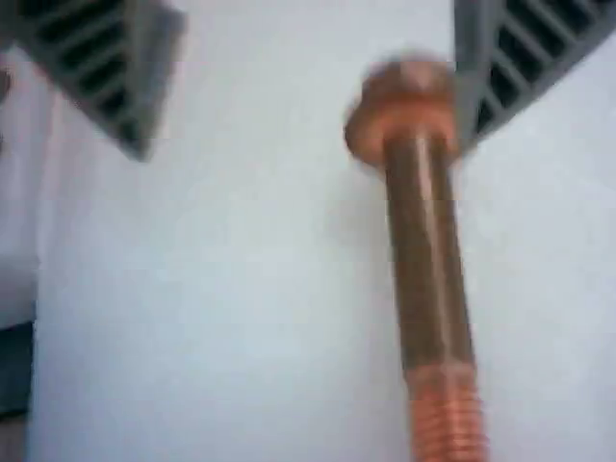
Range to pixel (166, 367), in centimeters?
19.1
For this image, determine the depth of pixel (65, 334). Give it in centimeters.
18.6
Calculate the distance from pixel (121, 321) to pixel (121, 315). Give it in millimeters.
4
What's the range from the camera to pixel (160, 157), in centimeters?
14.8
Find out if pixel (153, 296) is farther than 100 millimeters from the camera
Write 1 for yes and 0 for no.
1
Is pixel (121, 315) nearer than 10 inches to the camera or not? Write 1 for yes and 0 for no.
1
